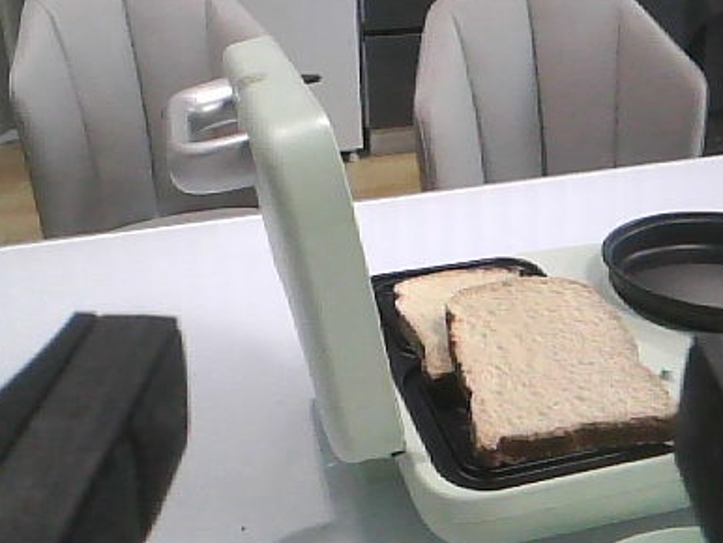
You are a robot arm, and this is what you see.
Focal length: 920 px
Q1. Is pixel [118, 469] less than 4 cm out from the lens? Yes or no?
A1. no

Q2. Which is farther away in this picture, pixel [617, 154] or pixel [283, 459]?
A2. That's pixel [617, 154].

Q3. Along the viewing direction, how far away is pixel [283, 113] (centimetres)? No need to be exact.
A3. 39 cm from the camera.

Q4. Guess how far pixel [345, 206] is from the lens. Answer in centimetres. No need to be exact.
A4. Depth: 37 cm.

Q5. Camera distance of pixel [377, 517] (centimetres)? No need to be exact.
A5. Its depth is about 52 cm.

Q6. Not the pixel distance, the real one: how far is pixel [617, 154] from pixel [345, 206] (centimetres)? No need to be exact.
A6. Estimated: 120 cm.

